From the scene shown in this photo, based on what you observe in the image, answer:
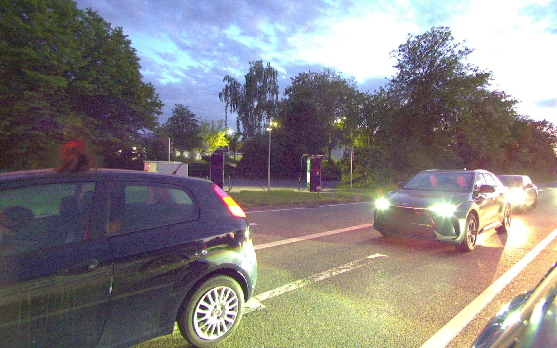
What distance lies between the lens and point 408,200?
19.3 feet

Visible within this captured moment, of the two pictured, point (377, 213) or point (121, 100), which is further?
point (121, 100)

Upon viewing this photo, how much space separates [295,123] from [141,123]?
780 inches

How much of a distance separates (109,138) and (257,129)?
19230 millimetres

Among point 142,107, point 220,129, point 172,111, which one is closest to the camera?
point 142,107

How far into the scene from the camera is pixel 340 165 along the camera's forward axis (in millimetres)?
24659

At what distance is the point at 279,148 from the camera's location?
118 feet

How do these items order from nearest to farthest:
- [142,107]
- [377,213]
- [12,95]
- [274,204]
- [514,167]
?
1. [377,213]
2. [274,204]
3. [12,95]
4. [142,107]
5. [514,167]

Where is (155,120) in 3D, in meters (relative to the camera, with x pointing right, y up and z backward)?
(-10.01, 4.07, -24.10)

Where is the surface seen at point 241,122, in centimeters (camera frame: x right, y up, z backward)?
(-399, 561, -3467)

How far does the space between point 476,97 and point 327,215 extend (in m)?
35.8

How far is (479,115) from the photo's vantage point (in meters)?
34.9

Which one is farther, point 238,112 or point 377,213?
point 238,112

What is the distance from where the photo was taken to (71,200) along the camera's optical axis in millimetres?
2086

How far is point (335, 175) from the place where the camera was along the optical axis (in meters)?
40.0

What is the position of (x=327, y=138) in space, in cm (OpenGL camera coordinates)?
(677, 394, -3699)

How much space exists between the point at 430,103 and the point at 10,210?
120ft

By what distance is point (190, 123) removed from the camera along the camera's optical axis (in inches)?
1846

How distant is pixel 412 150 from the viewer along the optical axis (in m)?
28.2

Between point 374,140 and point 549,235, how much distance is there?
53.4 metres

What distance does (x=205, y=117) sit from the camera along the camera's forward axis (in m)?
71.8

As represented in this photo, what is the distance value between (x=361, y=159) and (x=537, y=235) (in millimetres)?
16563

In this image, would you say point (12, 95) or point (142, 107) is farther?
point (142, 107)
